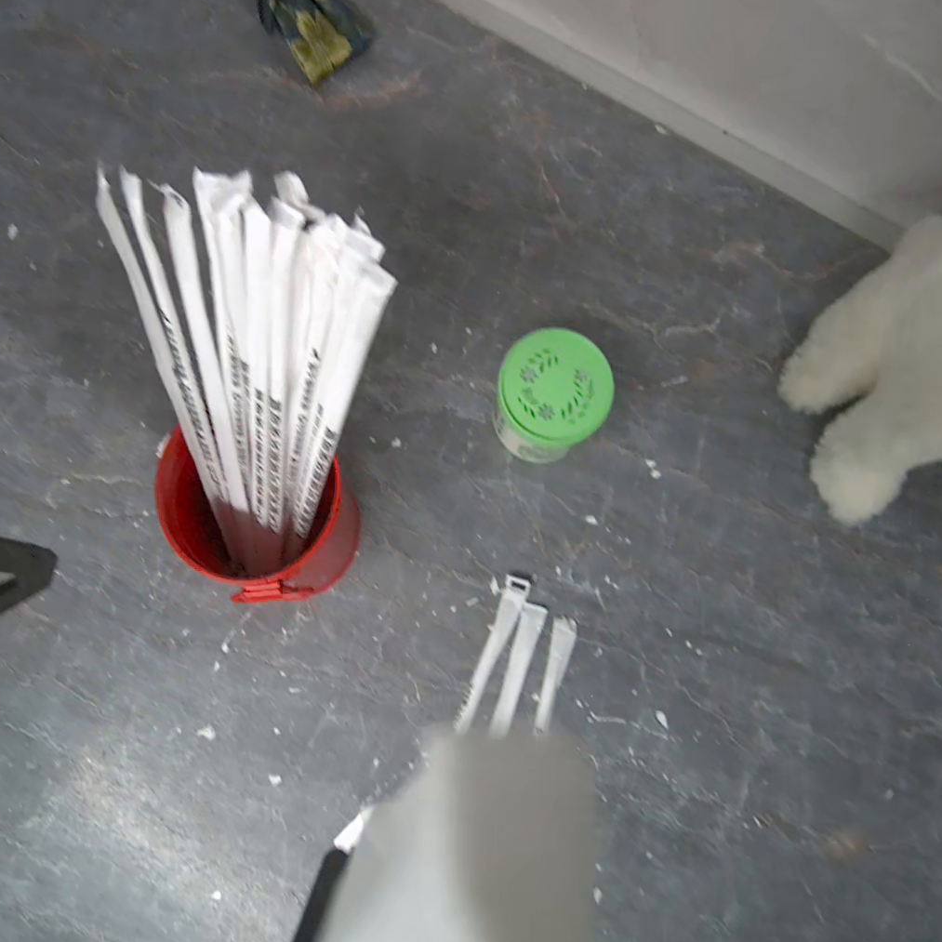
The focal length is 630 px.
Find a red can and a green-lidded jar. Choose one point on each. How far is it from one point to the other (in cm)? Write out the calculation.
Red can: pixel (203, 549), depth ~ 35.7 cm
Green-lidded jar: pixel (556, 382), depth ~ 37.5 cm
Offset across the image ~ 22.6 cm
Depth offset = 37.5 - 35.7 = 1.8 cm
Total distance = sqrt(offset across the image**2 + depth offset**2) = sqrt(22.6**2 + 1.8**2) = 22.7 cm
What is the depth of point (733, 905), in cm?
36.6
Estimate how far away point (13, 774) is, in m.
0.407
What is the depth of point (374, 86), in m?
0.473
